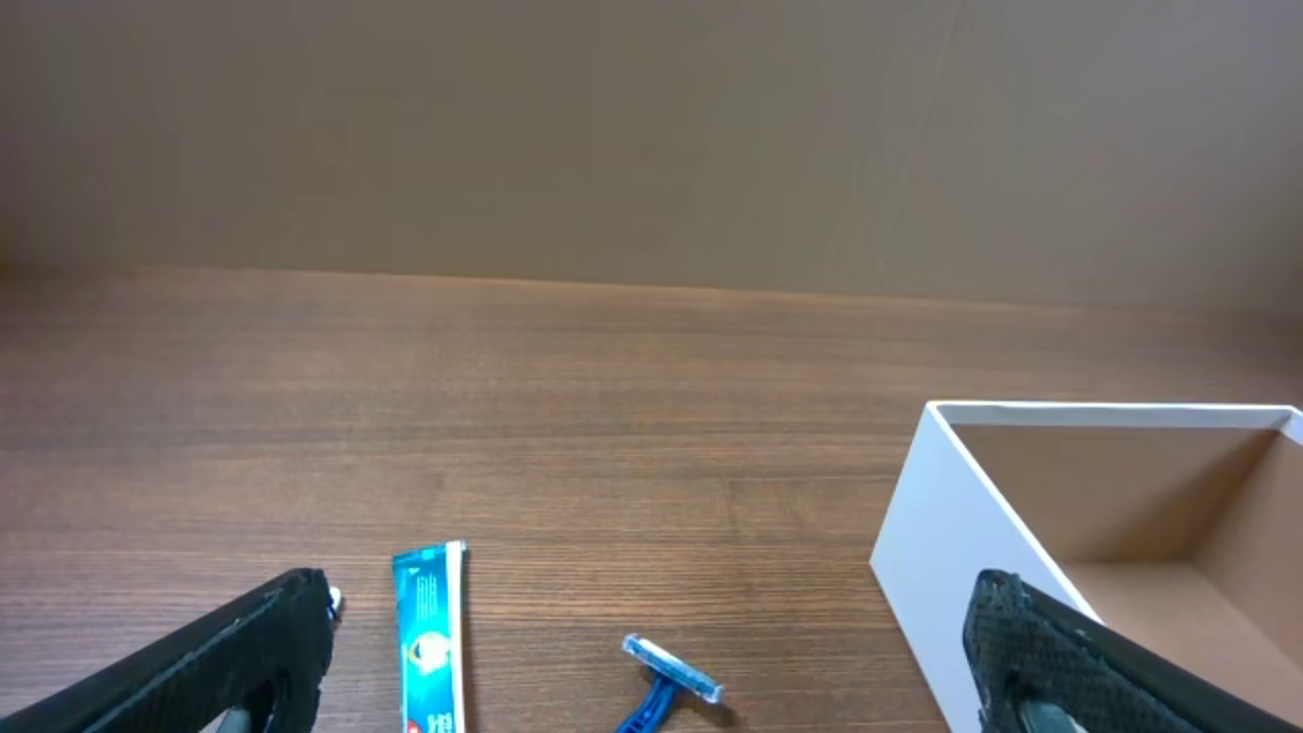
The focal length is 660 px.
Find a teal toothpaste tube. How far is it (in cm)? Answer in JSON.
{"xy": [428, 569], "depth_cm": 30.3}
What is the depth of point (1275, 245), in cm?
64.0
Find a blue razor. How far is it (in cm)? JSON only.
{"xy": [681, 674], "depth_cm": 25.9}
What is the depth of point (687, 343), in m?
0.532
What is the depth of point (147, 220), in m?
0.561
